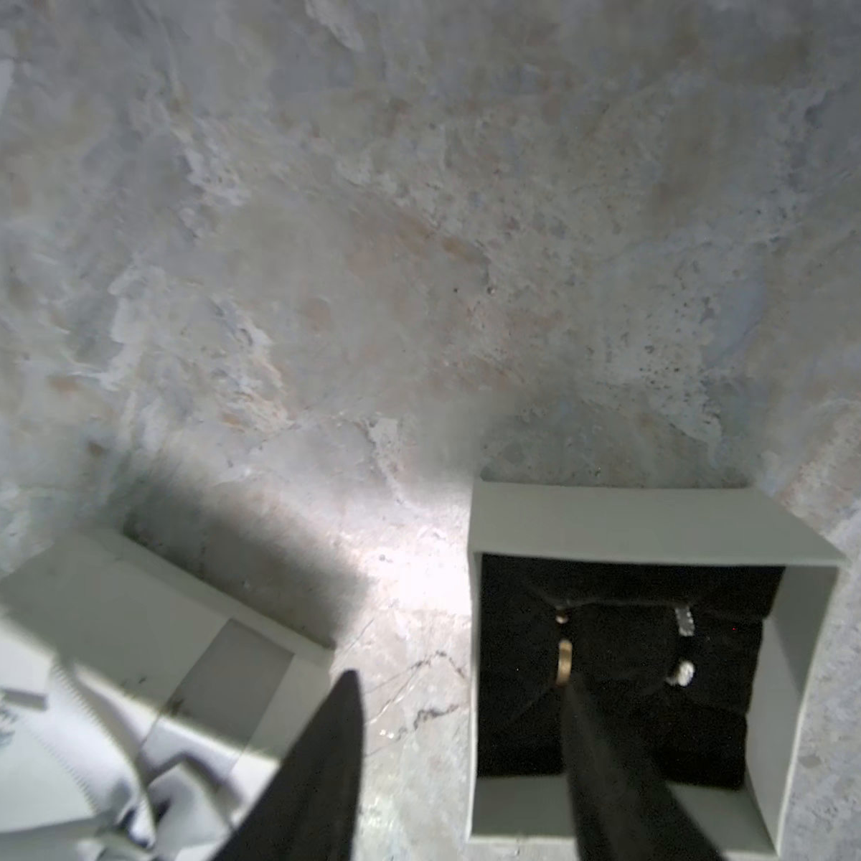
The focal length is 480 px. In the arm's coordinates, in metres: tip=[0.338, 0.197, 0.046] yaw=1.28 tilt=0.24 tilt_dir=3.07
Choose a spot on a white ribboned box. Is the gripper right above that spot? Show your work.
White ribboned box: at (213, 686)
Where the gripper would land: (465, 634)
Offset right in the picture ≈ -0.057 m
Offset up in the picture ≈ -0.008 m
Picture right, in the arm's axes = (cos(yaw), sin(yaw)) = (cos(1.28), sin(1.28)) = (0.287, 0.958)
Picture up, in the arm's axes = (-sin(yaw), cos(yaw)) = (-0.958, 0.287)
Move = offset right × picture right + offset up × picture up = -0.057 × (0.287, 0.958) + (-0.008) × (-0.958, 0.287) = (-0.009, -0.057) m
New position = tip + move = (0.338, 0.197) + (-0.009, -0.057) = (0.329, 0.140) m
Length of the move = √((-0.009)² + (-0.057)²) = 0.058 m
Lined up (within 0.02 m)? 0.058 ≥ 0.02, so no
